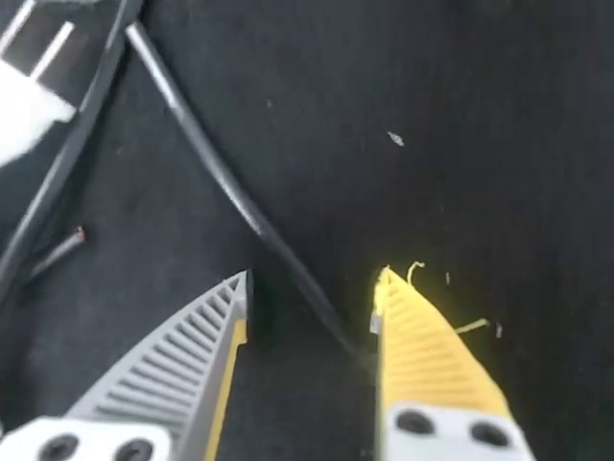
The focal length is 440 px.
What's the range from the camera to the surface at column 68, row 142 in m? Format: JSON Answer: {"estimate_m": 0.109}
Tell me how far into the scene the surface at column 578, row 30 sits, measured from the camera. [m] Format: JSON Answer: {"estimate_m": 0.116}
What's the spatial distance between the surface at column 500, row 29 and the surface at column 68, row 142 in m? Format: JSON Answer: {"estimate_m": 0.114}
